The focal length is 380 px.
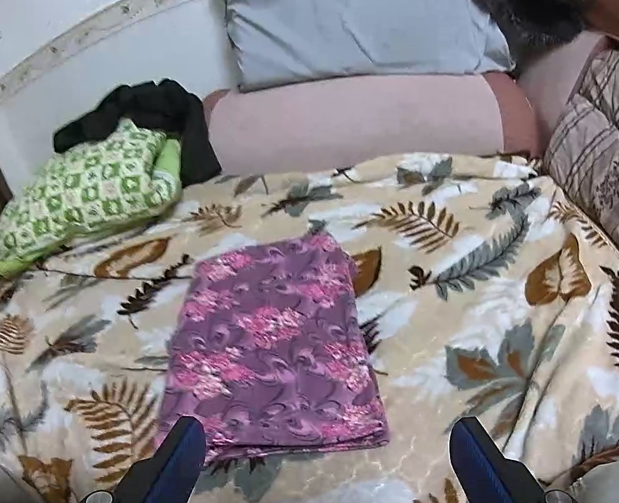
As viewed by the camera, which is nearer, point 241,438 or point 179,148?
point 241,438

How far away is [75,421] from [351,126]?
69.9cm

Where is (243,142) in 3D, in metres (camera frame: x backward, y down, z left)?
(-0.782, -0.236, 0.140)

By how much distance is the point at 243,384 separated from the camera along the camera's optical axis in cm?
34.0

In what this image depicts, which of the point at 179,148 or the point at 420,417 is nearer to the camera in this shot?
the point at 420,417

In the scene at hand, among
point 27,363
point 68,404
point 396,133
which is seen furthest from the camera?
point 396,133

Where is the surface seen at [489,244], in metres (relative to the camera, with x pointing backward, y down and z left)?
(-0.506, -0.018, -0.257)

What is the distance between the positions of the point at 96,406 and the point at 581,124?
3.023 feet

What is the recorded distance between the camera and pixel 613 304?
37.1cm

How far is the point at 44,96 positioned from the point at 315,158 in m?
0.97

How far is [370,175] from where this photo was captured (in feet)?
2.41

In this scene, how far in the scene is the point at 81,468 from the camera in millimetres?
312

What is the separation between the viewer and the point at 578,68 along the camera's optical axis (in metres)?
0.60

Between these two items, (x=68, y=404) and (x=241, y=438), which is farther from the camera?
(x=68, y=404)

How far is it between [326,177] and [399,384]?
19.43 inches

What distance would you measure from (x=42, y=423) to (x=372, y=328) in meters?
0.44

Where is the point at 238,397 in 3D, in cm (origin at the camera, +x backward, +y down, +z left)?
(-32.8, 13.3, 6.7)

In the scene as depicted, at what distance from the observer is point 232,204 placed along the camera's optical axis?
30.03 inches

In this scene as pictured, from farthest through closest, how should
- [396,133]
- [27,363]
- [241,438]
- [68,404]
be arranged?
[396,133] → [27,363] → [68,404] → [241,438]

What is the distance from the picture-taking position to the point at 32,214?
26.16 inches

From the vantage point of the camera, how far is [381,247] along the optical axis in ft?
1.84

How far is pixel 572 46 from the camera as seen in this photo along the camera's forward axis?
0.61 meters

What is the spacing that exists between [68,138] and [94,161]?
0.14 m
